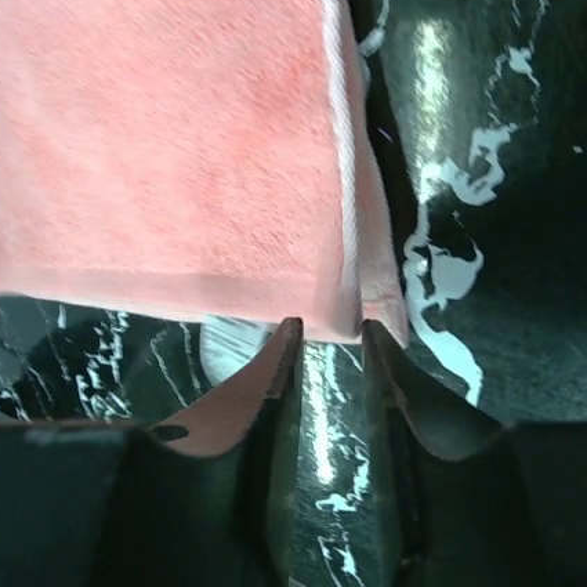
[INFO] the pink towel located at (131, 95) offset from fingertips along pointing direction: 8.9 centimetres
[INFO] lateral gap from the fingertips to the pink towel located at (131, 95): left 7.2 centimetres
